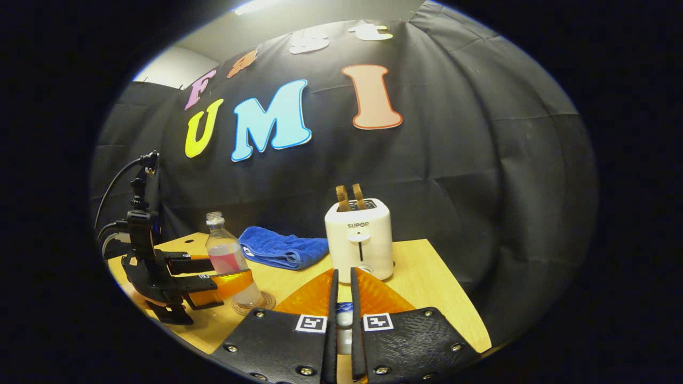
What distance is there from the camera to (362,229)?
27.7 cm

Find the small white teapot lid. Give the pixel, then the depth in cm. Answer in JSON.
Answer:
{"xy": [344, 318], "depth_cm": 7.2}

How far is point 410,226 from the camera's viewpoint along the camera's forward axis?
49.7 centimetres

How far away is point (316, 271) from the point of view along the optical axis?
0.367 meters

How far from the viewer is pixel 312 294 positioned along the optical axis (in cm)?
9.4

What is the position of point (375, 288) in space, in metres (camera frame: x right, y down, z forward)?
(0.023, 0.072, 0.101)

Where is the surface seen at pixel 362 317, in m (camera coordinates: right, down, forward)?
(0.010, 0.071, 0.067)

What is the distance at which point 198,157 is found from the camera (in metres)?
0.562

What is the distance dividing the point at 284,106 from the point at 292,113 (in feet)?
0.178

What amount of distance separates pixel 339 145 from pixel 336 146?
11 mm

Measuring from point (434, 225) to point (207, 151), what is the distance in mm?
942

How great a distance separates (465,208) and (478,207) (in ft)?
0.145

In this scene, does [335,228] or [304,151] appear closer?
[335,228]

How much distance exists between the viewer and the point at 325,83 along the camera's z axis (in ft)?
1.565

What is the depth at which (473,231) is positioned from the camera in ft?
1.261

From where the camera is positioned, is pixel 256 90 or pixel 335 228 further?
pixel 256 90

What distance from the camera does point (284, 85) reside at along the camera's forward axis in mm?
496

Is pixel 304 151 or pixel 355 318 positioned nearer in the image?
pixel 355 318
